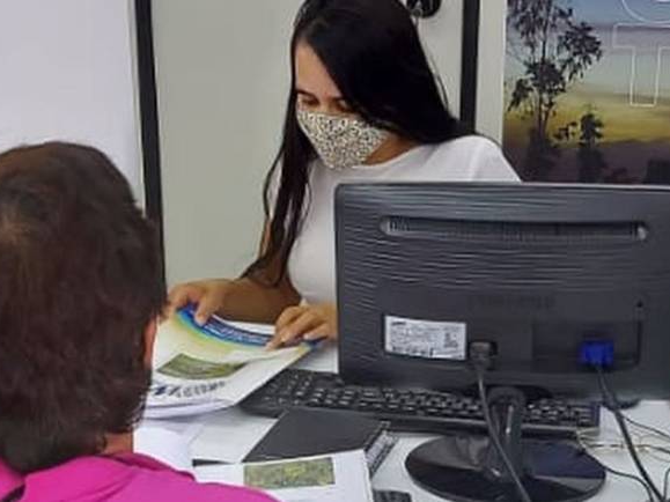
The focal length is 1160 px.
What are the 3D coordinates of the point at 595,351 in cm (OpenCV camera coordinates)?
(31, 12, 139)

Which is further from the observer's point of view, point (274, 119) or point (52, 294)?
point (274, 119)

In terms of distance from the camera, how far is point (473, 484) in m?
1.44

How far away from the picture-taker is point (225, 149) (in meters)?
3.06

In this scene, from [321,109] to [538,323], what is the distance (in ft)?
2.57

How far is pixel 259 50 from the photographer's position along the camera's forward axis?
9.67 ft

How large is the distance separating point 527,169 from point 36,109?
150 centimetres

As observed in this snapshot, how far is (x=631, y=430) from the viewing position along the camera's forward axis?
5.21 ft

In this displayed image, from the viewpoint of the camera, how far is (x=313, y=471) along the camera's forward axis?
1.40 m

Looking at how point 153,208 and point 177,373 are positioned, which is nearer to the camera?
point 177,373

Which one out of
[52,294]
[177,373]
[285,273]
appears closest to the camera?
[52,294]

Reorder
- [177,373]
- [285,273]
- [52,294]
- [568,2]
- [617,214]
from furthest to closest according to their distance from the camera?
1. [568,2]
2. [285,273]
3. [177,373]
4. [617,214]
5. [52,294]

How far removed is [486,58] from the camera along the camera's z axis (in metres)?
2.78

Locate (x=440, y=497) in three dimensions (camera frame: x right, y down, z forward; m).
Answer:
(0.13, 0.30, 1.41)

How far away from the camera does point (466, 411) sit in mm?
1588

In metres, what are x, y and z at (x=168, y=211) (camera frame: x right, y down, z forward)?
(-0.45, -0.11, 3.15)

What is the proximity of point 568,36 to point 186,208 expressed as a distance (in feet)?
3.64

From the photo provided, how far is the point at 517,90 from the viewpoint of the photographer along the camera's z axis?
276 cm

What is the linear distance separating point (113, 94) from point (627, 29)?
1329 mm

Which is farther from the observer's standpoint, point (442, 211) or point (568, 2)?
point (568, 2)

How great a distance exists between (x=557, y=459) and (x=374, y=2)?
36.5 inches

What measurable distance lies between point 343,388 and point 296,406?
0.08 meters

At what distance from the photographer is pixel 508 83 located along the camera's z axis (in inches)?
109
